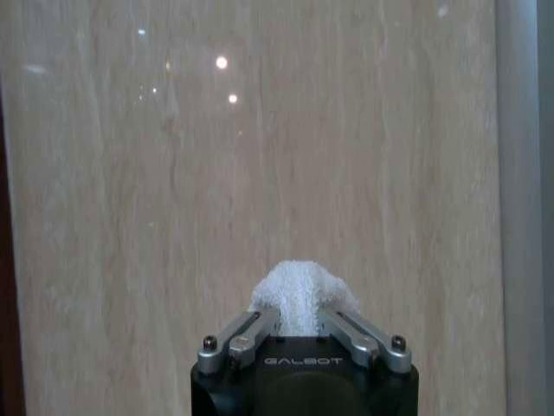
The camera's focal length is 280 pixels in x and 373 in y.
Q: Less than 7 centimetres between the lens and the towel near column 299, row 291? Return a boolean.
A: false
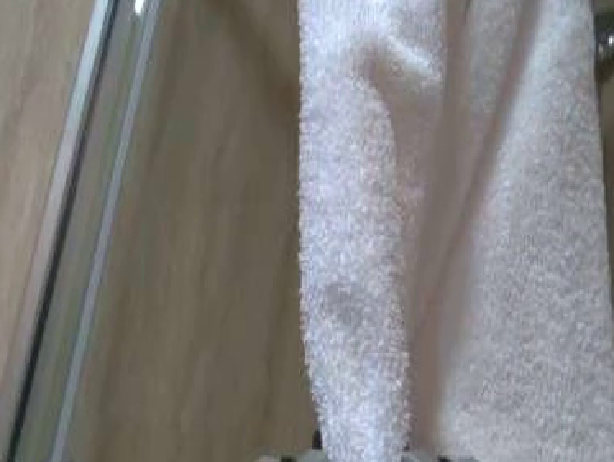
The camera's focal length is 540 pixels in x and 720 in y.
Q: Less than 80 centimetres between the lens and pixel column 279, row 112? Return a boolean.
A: false
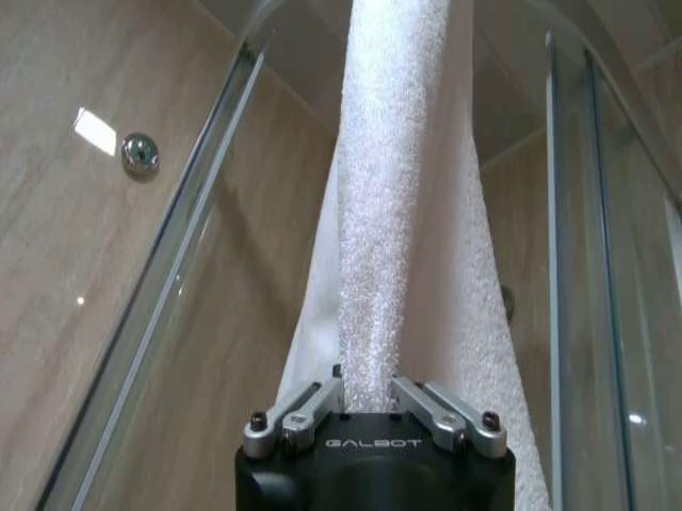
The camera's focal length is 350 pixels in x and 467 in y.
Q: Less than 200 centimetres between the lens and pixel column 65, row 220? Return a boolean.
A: true
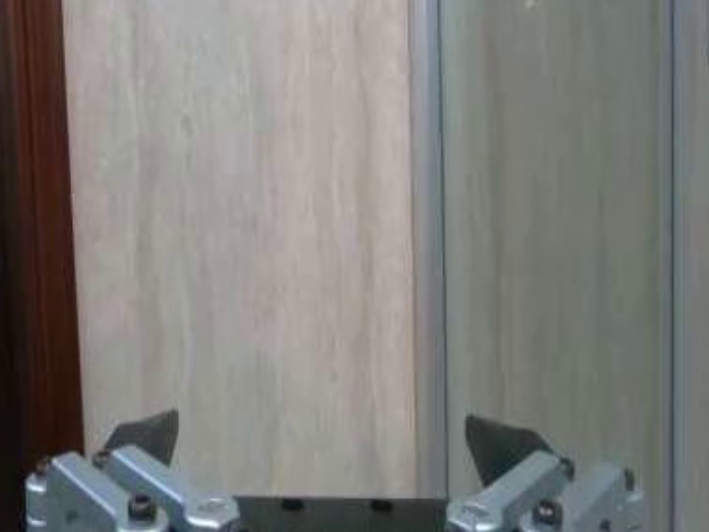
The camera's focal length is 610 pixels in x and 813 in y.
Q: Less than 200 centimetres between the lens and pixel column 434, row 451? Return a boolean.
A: true
